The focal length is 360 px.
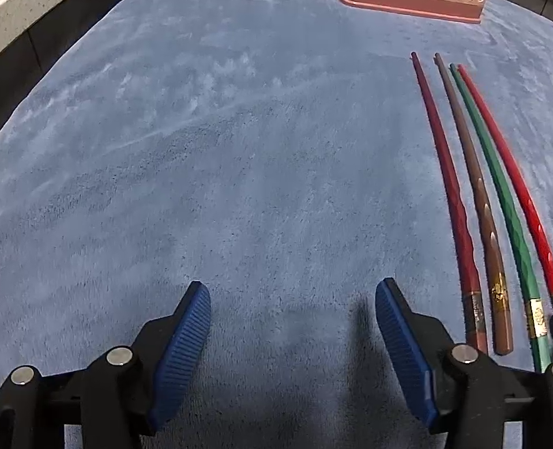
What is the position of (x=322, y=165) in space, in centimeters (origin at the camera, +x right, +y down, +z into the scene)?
(2.3, -3.0, 18.0)

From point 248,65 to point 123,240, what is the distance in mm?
145

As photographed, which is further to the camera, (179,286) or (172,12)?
(172,12)

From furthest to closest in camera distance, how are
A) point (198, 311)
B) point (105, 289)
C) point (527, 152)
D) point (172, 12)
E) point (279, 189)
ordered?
point (172, 12) → point (527, 152) → point (279, 189) → point (105, 289) → point (198, 311)

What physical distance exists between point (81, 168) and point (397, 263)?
0.552 ft

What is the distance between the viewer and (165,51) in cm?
23.1

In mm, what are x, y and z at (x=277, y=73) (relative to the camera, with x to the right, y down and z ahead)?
(0, -100, 220)

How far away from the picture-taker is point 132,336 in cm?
12.9

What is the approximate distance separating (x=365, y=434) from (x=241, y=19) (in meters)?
0.298

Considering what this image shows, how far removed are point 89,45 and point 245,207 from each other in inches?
8.41

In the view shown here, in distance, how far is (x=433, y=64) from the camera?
247 millimetres

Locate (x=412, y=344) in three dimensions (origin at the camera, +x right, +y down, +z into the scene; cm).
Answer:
(3.5, 3.2, 8.4)

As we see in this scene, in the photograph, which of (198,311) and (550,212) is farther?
(550,212)

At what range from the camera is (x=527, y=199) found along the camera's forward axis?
0.174 m

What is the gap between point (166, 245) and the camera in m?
0.151

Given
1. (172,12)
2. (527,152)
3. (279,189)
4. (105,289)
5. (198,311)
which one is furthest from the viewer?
(172,12)

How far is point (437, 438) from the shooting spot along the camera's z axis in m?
0.112

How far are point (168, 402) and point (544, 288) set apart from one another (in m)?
0.182

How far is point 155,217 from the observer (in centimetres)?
15.8

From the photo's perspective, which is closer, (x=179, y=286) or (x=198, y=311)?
(x=198, y=311)

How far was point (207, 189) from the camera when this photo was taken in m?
0.168

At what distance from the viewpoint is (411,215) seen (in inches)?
6.57

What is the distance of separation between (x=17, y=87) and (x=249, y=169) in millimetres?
270
